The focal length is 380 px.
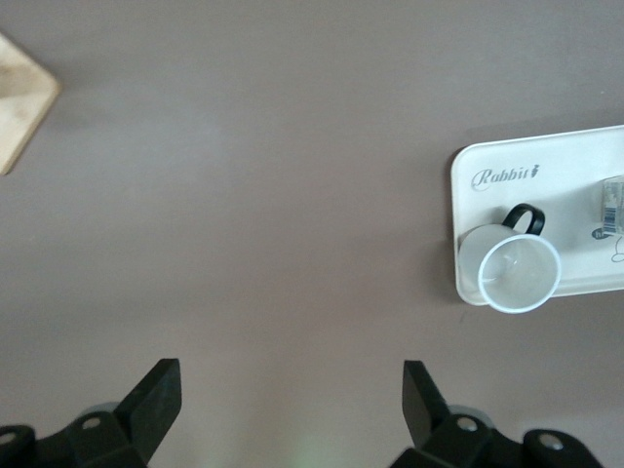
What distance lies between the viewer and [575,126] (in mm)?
479

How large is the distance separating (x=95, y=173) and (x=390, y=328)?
46.4 cm

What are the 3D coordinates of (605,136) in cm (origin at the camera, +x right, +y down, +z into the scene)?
(37.2, -13.0, 47.9)

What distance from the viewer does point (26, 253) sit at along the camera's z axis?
1.757ft

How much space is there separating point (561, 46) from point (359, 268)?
1.224ft

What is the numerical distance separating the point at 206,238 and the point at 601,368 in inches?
23.92

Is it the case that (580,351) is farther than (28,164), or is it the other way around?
(580,351)

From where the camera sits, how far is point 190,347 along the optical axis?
22.22 inches

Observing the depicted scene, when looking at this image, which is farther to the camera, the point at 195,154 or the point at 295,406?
the point at 295,406

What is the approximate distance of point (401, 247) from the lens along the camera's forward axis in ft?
1.712

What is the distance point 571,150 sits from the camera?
19.07 inches

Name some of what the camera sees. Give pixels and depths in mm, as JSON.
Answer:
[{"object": "cup", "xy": [519, 273], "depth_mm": 507}]

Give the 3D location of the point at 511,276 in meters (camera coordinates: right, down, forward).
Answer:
(0.270, 0.053, 0.517)

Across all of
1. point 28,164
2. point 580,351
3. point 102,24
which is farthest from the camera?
point 580,351

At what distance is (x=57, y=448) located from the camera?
10.1cm

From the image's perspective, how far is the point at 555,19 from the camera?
17.76 inches

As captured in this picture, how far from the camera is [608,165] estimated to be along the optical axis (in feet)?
1.598

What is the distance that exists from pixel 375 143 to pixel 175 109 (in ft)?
0.863
